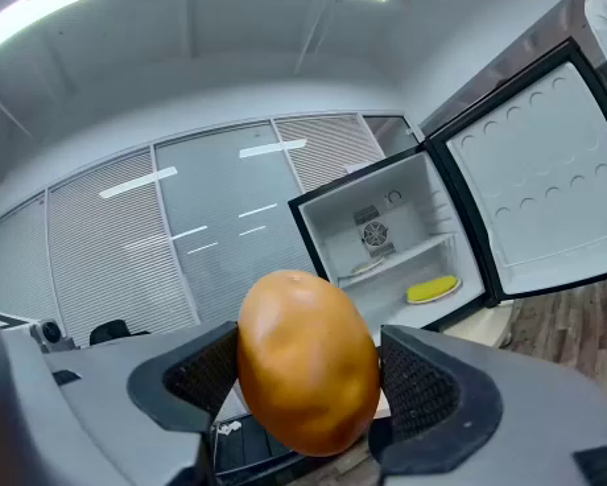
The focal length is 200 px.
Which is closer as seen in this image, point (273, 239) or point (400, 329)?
point (400, 329)

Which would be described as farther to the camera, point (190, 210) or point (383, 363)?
point (190, 210)

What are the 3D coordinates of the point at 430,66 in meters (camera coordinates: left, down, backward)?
(-1.473, -2.018, -1.566)

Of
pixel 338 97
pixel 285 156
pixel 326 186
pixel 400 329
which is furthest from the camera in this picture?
pixel 338 97

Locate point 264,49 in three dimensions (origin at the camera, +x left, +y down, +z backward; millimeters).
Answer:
(483, -2320, -1779)

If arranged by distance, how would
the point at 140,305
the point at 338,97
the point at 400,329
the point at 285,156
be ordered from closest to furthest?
the point at 400,329 → the point at 140,305 → the point at 285,156 → the point at 338,97

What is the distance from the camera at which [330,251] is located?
27.25 inches

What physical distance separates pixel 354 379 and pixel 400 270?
658mm

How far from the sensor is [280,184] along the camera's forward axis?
1.586 meters

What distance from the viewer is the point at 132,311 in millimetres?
1103

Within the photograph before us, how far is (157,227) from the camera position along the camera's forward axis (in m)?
1.253

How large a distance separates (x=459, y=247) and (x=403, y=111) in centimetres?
267.3

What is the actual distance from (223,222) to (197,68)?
1.776m

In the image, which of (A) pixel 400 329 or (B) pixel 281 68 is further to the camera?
(B) pixel 281 68

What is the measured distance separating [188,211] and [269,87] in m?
1.513

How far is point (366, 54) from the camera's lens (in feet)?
6.387

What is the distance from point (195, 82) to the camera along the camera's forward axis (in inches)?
59.12

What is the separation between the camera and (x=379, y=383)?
3.20 inches

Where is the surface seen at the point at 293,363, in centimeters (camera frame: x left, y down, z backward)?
(0.4, 4.6, -7.1)

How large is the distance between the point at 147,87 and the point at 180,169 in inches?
44.03

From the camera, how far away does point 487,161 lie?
315 mm

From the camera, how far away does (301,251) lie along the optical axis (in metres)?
1.526

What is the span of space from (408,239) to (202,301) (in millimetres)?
1286
